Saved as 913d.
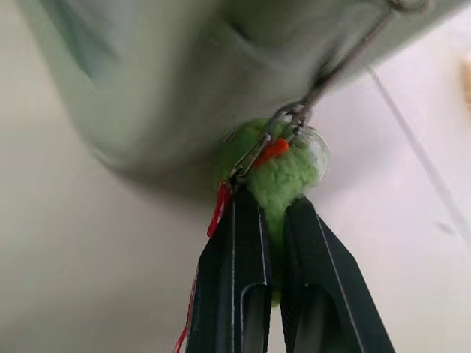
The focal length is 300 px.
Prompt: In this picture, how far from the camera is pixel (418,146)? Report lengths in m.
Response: I'd estimate 0.193m.

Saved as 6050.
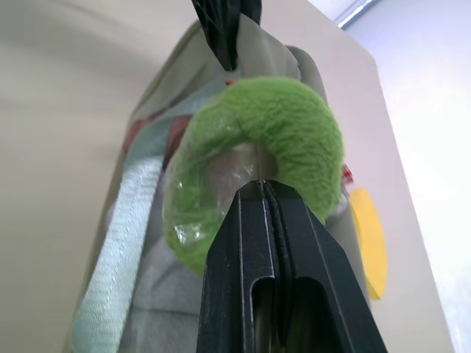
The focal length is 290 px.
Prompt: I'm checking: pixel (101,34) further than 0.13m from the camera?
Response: yes

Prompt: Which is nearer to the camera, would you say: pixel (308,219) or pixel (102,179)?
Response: Should be pixel (308,219).

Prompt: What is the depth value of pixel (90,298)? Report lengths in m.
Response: Close to 0.148m.

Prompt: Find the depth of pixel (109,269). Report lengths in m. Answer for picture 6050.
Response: Close to 0.154m.

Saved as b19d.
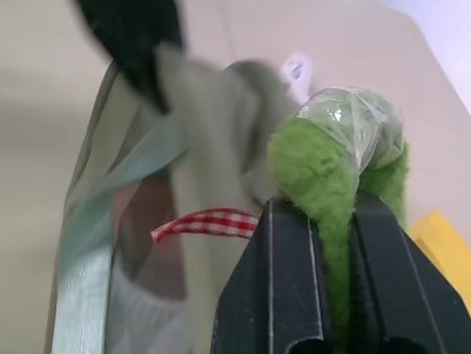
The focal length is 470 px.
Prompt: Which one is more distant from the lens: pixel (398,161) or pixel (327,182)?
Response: Pixel (398,161) is more distant.

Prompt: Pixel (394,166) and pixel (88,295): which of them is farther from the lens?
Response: Pixel (88,295) is farther.

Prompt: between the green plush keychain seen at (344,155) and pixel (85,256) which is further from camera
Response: Pixel (85,256) sits farther back.

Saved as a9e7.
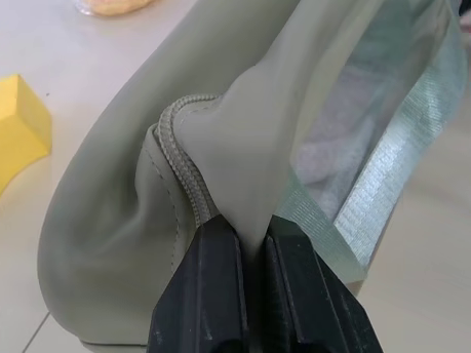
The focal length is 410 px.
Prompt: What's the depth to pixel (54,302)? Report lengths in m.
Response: Roughly 0.102m from the viewpoint.

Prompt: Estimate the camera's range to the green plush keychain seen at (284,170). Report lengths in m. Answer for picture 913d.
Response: Estimated at 0.078m.

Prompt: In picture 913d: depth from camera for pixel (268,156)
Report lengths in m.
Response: The camera is 0.079m from pixel (268,156).

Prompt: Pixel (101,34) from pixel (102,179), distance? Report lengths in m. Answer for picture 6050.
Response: 0.147m

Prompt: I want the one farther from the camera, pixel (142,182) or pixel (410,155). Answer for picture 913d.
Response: Looks like pixel (410,155).

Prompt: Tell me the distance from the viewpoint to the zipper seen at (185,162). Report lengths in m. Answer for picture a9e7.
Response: Roughly 0.089m from the viewpoint.

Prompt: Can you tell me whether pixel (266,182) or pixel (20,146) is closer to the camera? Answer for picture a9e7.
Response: Pixel (266,182), by the look of it.

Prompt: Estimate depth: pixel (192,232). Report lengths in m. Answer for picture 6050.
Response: The camera is 0.109m from pixel (192,232).

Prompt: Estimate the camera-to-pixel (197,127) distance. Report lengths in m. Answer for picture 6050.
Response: 0.103m or so.

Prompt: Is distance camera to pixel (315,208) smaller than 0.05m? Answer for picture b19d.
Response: no

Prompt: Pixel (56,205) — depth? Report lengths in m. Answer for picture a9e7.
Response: The camera is 0.099m from pixel (56,205).

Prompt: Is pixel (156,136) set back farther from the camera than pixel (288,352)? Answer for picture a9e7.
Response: yes

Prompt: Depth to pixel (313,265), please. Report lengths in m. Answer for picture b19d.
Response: About 0.064m.

